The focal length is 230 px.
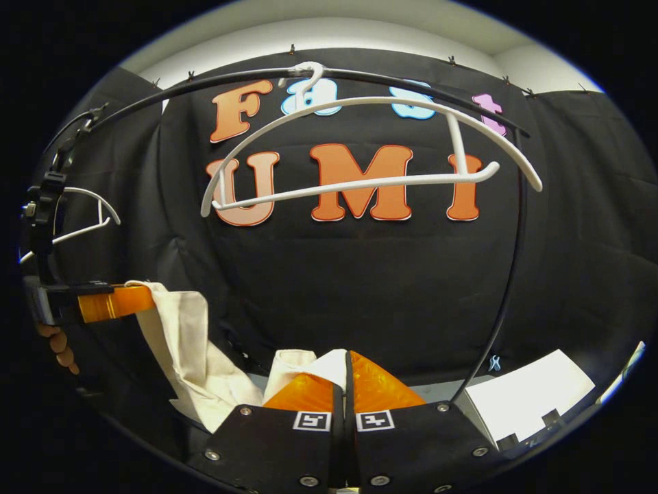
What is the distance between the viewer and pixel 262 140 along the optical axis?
28.84 inches

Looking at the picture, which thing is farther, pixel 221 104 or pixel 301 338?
pixel 301 338

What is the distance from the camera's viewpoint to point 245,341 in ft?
3.66

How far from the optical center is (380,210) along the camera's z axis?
2.577 ft

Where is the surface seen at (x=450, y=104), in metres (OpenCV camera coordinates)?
(0.513, -0.710, 0.635)

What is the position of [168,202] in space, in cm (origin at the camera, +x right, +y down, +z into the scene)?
(-73.9, -23.5, 77.5)

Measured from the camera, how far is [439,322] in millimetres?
906

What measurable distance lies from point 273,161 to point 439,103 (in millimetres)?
752

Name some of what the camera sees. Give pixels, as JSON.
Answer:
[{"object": "black rail", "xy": [229, 77]}, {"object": "white sheet", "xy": [528, 401]}, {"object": "bare white hanger", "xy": [373, 155]}]

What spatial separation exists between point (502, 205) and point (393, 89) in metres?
0.75

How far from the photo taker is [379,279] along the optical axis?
859 millimetres

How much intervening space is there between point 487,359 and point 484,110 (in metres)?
1.56

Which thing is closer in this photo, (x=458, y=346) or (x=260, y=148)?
(x=260, y=148)

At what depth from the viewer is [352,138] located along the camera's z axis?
718mm

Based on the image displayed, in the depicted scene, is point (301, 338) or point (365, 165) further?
point (301, 338)

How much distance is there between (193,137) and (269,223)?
61.8cm

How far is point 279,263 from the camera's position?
87.7 centimetres

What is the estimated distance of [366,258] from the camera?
83.7cm
